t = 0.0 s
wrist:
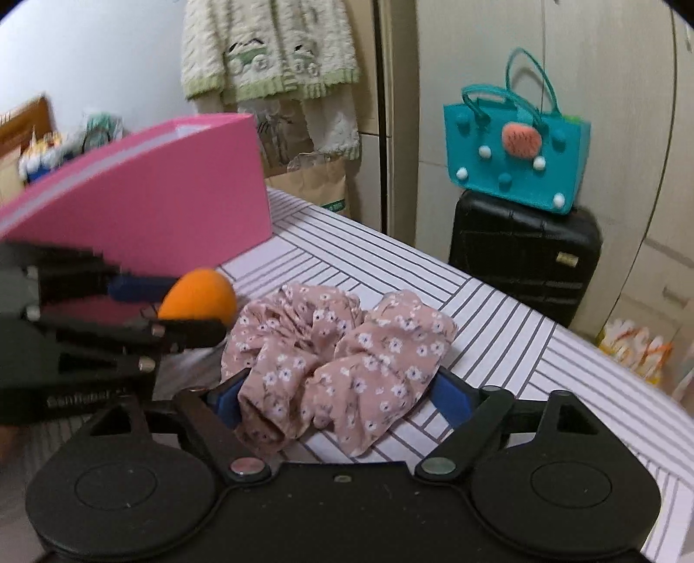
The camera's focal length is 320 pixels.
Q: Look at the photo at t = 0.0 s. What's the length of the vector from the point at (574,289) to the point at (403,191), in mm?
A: 634 millimetres
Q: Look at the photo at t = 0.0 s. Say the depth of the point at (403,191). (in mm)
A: 1016 millimetres
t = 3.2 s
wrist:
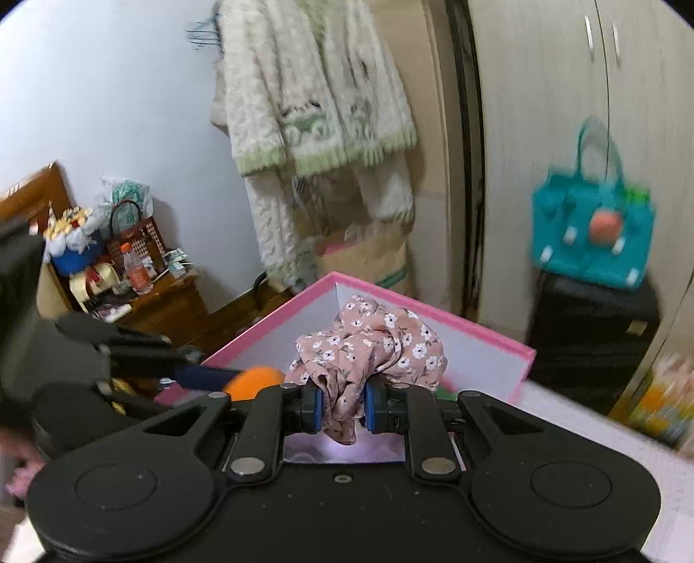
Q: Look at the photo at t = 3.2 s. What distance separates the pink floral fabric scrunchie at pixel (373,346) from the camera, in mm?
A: 119 millimetres
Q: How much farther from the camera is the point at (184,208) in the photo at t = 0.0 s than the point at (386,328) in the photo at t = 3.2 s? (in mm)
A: 78 millimetres
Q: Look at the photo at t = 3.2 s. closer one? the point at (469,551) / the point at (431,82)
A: the point at (469,551)
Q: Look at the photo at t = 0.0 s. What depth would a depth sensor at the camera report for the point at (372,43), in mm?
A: 828 millimetres
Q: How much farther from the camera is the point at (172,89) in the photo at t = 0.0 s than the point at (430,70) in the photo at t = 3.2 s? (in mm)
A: 278 millimetres
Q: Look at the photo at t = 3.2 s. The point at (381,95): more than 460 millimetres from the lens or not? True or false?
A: true
